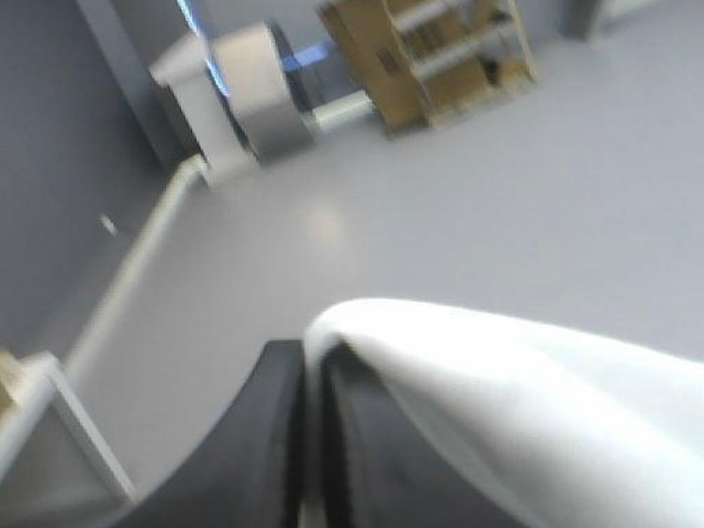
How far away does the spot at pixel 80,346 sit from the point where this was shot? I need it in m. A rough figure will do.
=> ~3.2 metres
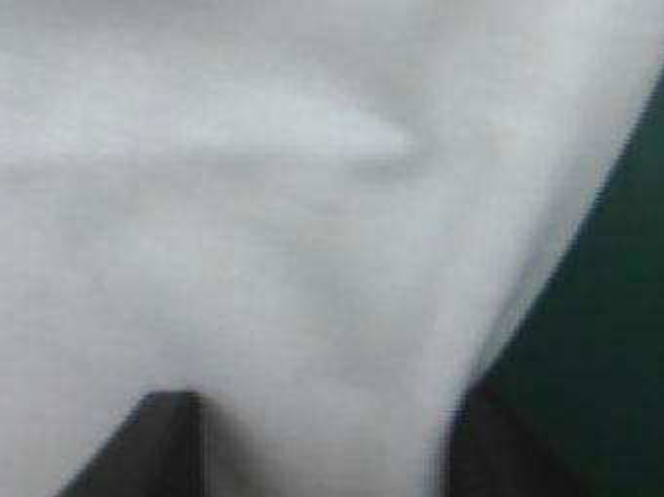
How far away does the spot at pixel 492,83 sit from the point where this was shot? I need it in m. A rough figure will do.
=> ~0.1 metres
